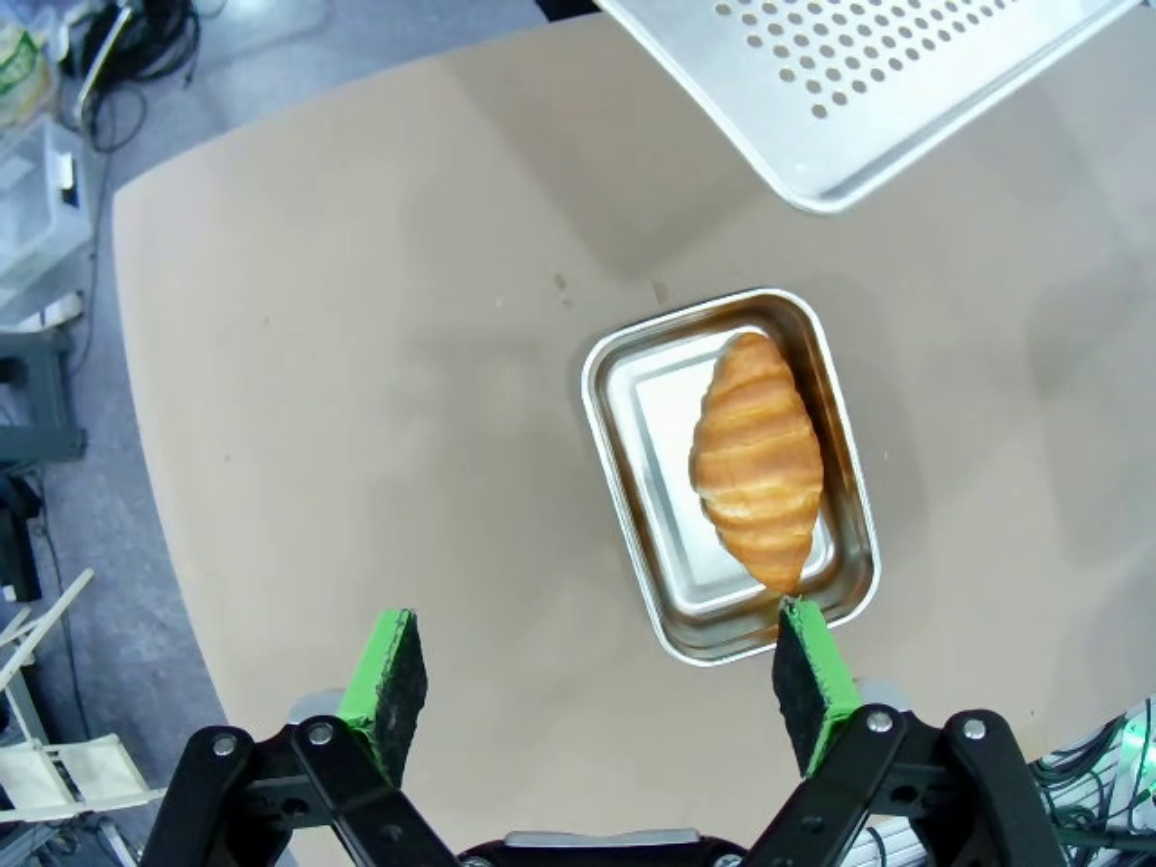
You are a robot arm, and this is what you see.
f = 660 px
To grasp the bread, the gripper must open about 2.8 inches.
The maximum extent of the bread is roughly 4.8 inches.
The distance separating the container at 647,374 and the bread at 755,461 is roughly 3.2 inches.
